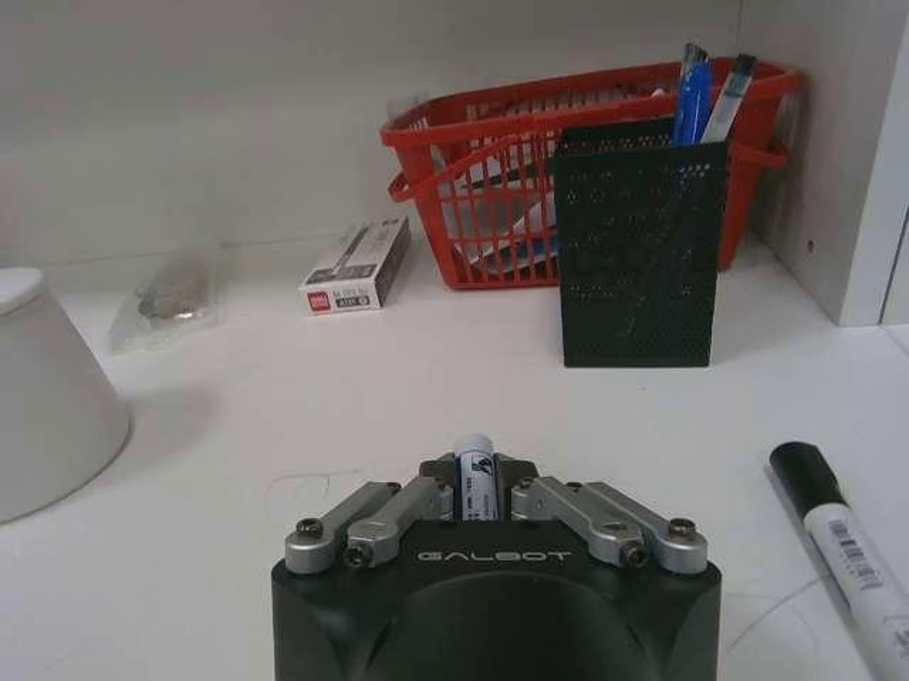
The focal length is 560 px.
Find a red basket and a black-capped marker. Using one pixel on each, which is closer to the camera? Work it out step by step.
Red basket: at (499, 156), depth ≈ 32.5 cm
Black-capped marker: at (838, 545), depth ≈ 16.7 cm
Compare the depths: 16.7 < 32.5
Closer: black-capped marker
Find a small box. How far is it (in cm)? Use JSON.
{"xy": [355, 266], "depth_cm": 41.6}
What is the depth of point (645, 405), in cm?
26.2
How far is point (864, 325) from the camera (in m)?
0.288
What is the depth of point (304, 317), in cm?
40.9
